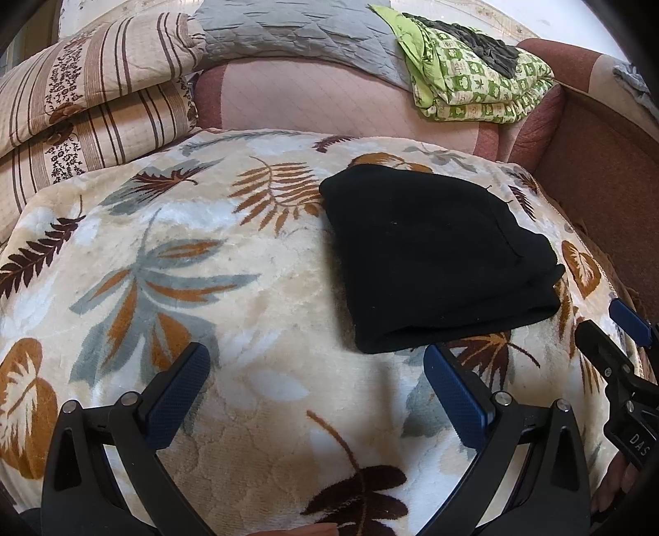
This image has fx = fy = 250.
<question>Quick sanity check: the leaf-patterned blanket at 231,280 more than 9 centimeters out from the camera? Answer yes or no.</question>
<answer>Yes.</answer>
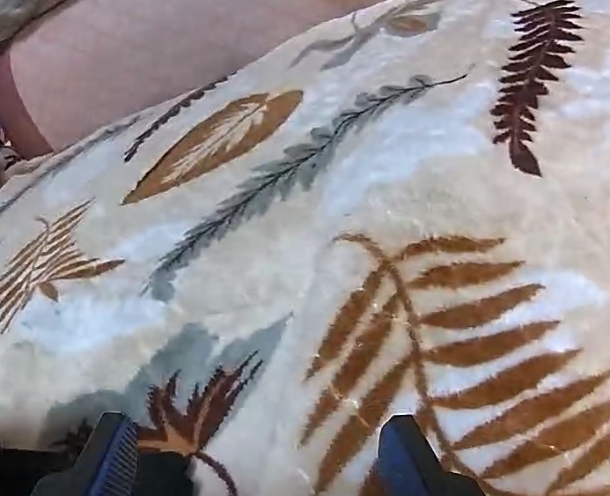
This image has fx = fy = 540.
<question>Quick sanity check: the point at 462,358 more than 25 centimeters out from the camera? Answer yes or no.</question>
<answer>No.</answer>
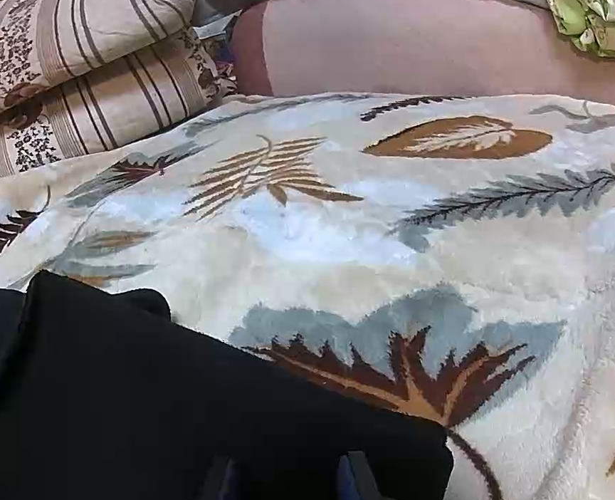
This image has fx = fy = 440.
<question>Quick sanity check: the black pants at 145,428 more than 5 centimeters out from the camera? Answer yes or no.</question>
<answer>Yes.</answer>
